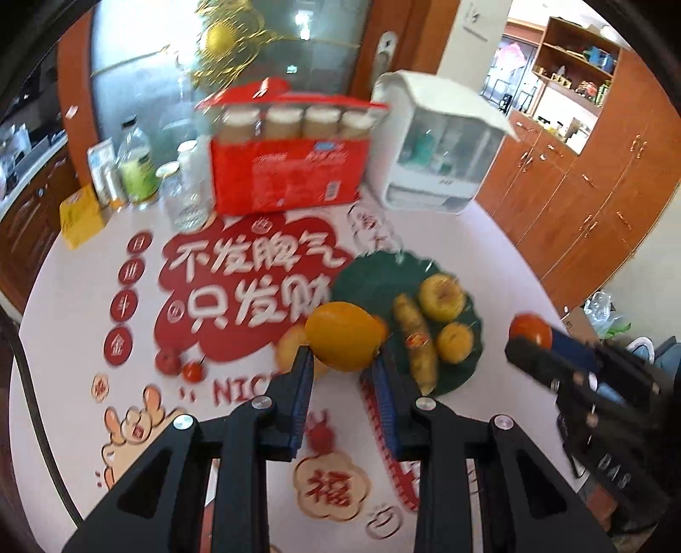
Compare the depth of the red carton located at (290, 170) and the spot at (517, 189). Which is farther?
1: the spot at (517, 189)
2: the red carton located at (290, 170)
1
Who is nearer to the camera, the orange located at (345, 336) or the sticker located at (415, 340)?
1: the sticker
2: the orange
2
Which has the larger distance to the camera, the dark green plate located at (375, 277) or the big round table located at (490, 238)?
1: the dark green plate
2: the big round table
2
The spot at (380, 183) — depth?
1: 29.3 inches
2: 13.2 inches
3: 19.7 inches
3
